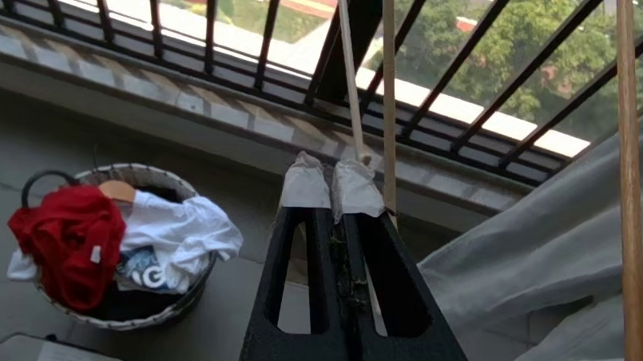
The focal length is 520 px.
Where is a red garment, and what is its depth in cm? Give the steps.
Position in the image: (74, 224)
Edge pixels: (50, 193), (103, 292)
Size in the image = sqrt((103 - 50)^2 + (292 - 193)^2) = 112 px
True size ≈ 21.7 cm
Depth = focal length * true size / size in the image = 520 * 21.7 / 112 = 100.8 cm
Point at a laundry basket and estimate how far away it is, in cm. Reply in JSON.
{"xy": [131, 310], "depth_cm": 104.5}
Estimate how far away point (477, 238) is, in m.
0.861
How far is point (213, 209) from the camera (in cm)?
109.1
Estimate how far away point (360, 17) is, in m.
1.010
